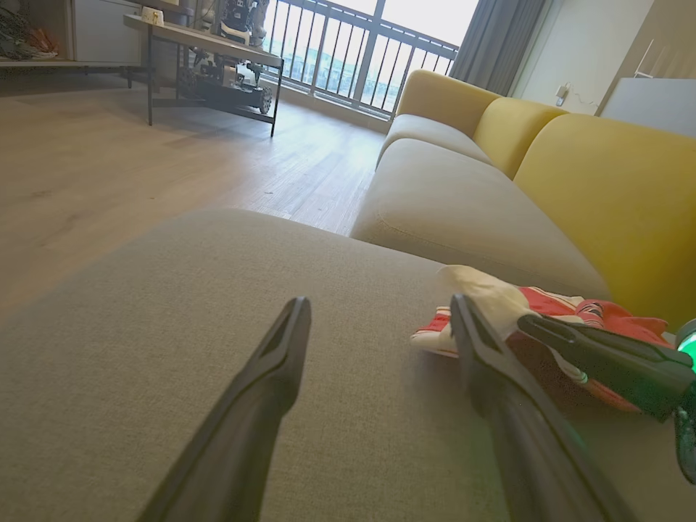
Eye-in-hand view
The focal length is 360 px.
Is the distance from the camera to the point at (367, 22) smaller than the distance from the camera to the yellow sofa near (639, 189)? Answer in JSON. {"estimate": false}
Tell me the distance from the viewpoint to the point at (54, 112). Give it in cm. No need to be exact. Answer in JSON. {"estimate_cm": 176}
